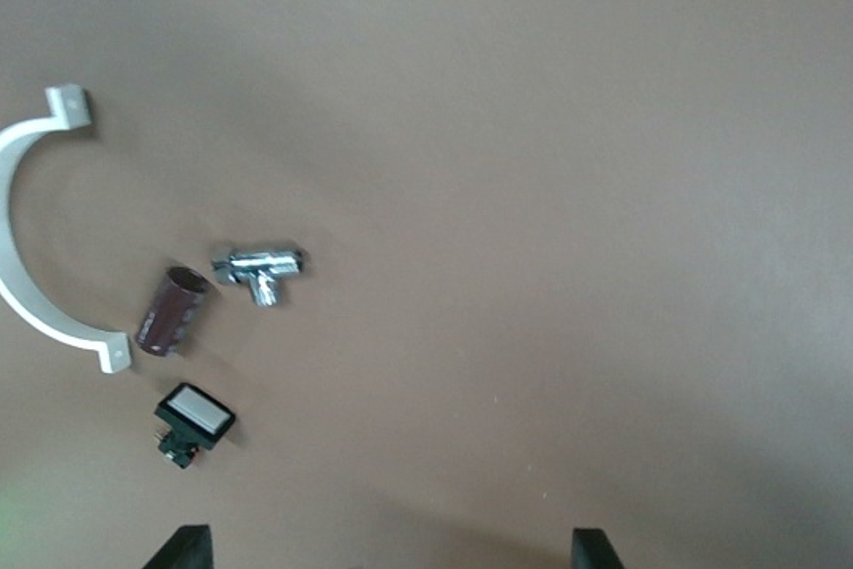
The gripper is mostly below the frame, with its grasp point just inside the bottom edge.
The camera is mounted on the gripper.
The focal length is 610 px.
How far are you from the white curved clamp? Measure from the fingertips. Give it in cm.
43.1
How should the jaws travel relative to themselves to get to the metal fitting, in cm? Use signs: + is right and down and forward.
-10.1, -8.0, +25.3
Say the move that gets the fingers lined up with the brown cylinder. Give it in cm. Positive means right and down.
-16.8, -5.3
